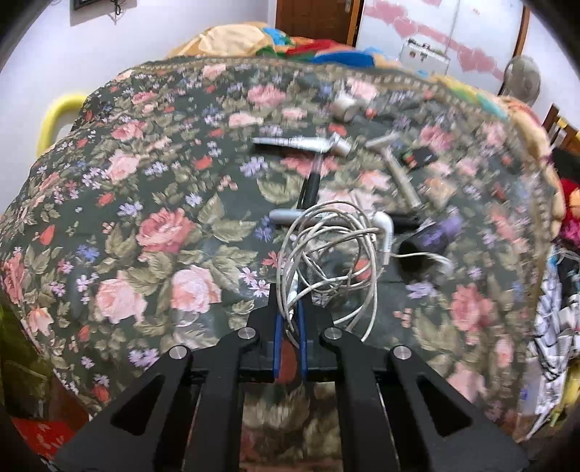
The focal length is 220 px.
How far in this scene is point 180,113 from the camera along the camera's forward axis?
11.17 inches

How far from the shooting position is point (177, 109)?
0.290 meters

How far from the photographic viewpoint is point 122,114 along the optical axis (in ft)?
0.900

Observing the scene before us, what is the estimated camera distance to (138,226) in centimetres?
16.5

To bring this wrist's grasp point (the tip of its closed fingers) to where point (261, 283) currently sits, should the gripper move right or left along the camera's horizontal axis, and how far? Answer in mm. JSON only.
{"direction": "left", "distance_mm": 19}

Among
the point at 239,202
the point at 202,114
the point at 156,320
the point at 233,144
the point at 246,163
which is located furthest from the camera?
the point at 202,114

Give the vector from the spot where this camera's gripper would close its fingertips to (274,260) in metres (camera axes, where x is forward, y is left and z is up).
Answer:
(0.024, 0.011, 0.017)

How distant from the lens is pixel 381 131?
10.90 inches

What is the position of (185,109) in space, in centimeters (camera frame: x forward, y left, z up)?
(29.1, 17.1, 20.2)

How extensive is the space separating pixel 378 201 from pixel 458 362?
158 millimetres

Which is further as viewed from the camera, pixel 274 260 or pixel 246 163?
pixel 246 163

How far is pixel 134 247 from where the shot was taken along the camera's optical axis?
0.152 meters

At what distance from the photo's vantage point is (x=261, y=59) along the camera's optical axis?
33.6cm

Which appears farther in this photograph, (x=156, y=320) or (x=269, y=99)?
(x=269, y=99)

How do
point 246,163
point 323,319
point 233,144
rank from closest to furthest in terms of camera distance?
point 323,319, point 246,163, point 233,144

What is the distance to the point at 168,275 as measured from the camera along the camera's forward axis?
5.53 inches

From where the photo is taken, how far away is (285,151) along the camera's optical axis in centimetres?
22.4

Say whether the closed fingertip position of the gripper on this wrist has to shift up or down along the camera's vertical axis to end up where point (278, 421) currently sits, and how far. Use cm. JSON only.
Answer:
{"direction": "down", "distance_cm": 7.4}

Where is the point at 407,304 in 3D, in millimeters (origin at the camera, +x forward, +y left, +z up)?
(139, -85, -50)

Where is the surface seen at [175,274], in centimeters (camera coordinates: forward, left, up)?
(14.0, 8.1, -2.8)

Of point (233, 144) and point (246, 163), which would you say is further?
point (233, 144)

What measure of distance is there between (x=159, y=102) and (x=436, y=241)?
0.456 m

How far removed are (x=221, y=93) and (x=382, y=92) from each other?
27.1 cm

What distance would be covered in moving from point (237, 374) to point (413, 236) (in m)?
0.146

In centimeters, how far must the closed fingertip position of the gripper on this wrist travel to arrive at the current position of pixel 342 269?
4.6

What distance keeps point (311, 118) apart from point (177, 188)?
195 mm

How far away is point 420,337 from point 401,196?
5.32 inches
